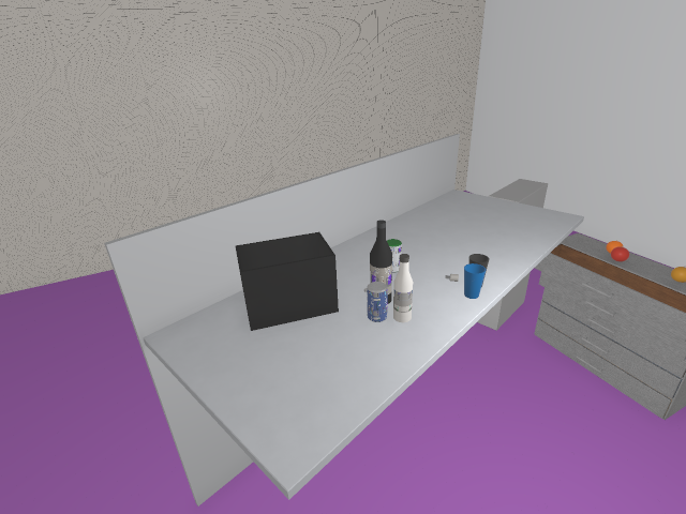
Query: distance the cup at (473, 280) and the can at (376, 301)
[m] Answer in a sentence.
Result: The real-world distance between the cup at (473, 280) and the can at (376, 301) is approximately 0.4 m.
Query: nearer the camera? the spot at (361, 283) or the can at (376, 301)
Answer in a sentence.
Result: Between the spot at (361, 283) and the can at (376, 301), the one closer to the camera is the can at (376, 301).
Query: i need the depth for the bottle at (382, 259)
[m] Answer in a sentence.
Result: Looking through the camera, the bottle at (382, 259) is about 1.3 m away.
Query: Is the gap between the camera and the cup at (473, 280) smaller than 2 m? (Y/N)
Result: Y
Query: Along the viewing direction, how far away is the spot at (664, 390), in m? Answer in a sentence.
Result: The spot at (664, 390) appears at a camera distance of 1.9 m.
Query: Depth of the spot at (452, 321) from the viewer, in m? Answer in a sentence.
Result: The photo places the spot at (452, 321) at a depth of 1.3 m.
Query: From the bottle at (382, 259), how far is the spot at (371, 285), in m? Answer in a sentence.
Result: The actual distance between the bottle at (382, 259) and the spot at (371, 285) is close to 0.1 m.
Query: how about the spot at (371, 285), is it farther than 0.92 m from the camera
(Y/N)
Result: Y
